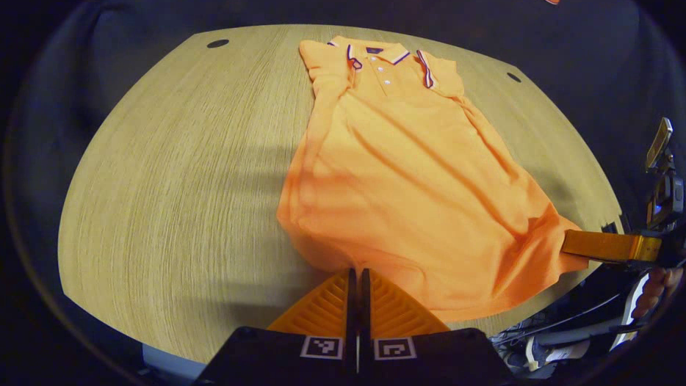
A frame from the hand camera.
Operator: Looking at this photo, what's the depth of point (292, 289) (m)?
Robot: 0.182 meters from the camera.
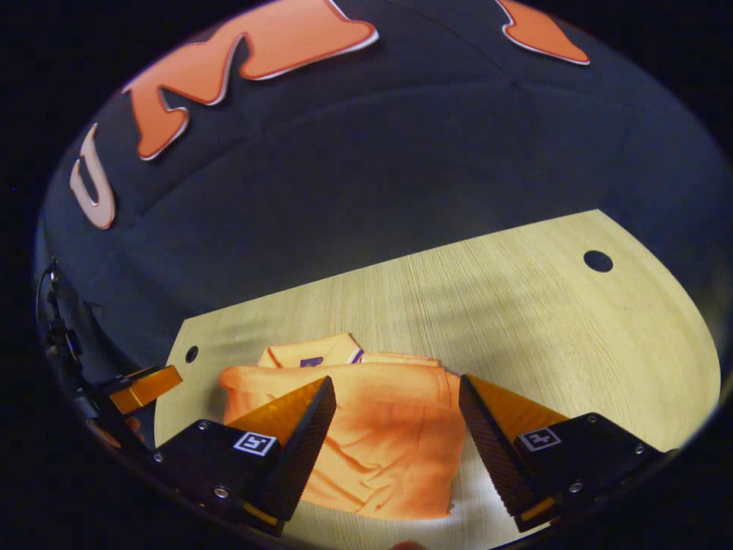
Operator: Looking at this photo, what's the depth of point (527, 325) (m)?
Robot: 0.244 meters from the camera.
